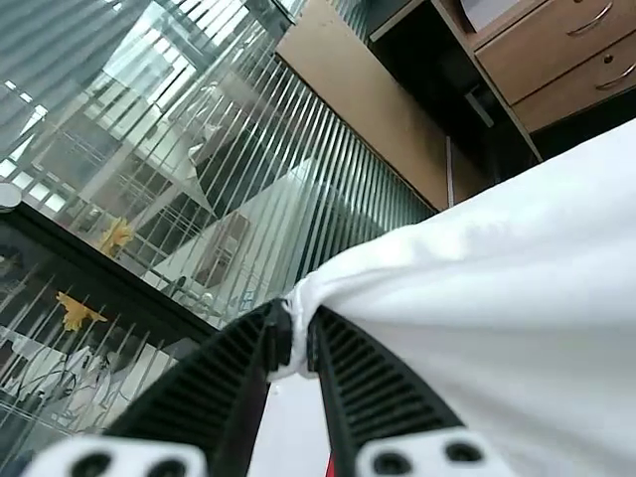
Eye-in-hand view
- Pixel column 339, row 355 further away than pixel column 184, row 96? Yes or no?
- no
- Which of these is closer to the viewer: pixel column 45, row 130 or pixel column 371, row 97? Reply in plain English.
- Pixel column 45, row 130 is closer.
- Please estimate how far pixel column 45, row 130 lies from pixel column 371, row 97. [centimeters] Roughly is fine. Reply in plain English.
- roughly 108 centimeters
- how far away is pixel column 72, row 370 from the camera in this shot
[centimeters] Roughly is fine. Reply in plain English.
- Around 65 centimeters.
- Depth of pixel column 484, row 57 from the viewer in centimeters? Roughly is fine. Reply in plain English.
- Close to 136 centimeters.
